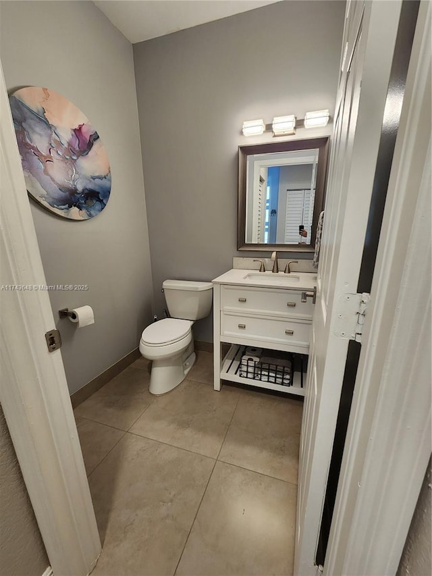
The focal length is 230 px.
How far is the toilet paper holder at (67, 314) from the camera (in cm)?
150.6
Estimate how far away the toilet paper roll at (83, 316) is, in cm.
151.2
